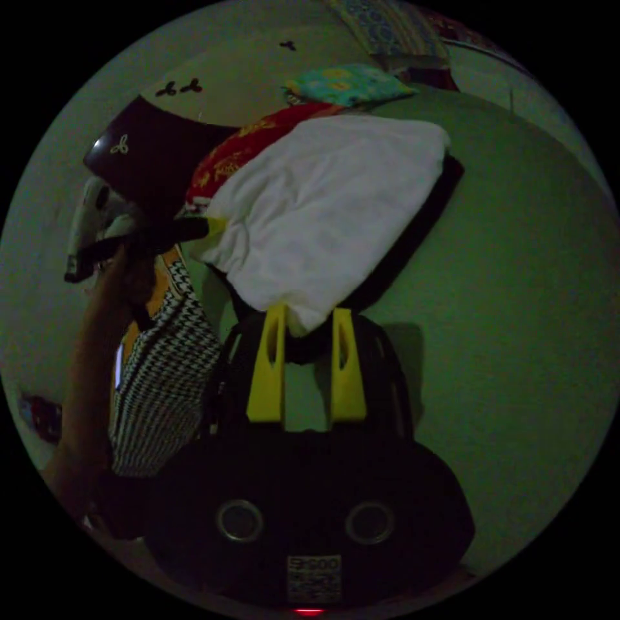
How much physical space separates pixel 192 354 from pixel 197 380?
0.169 meters

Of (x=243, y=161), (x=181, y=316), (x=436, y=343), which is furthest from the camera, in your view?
(x=181, y=316)

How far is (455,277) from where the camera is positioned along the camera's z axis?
19.0cm

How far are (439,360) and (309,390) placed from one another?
182 millimetres

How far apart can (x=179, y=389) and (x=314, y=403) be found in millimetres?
809

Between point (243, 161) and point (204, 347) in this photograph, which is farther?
point (204, 347)

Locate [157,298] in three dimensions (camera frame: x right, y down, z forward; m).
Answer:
(-0.589, -0.068, 0.548)

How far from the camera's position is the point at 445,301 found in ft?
0.627

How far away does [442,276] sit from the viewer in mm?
200

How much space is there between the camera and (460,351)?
0.169 m

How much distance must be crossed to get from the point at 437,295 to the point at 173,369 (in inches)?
35.87

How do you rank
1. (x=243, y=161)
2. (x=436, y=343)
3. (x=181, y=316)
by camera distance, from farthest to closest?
(x=181, y=316) → (x=243, y=161) → (x=436, y=343)

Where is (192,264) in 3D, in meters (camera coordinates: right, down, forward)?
(-0.392, -0.171, 0.511)

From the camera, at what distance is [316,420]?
244 millimetres

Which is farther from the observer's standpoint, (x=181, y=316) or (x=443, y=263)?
(x=181, y=316)

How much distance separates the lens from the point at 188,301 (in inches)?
21.51

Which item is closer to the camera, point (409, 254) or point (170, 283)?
point (409, 254)

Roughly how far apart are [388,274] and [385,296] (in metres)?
0.030

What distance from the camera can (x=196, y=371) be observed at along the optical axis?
0.712 meters

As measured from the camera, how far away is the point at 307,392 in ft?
0.844

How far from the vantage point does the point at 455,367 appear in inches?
6.62

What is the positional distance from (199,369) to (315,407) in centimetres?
70.8

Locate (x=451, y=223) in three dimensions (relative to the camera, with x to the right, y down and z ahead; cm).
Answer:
(20.8, -13.7, 20.1)
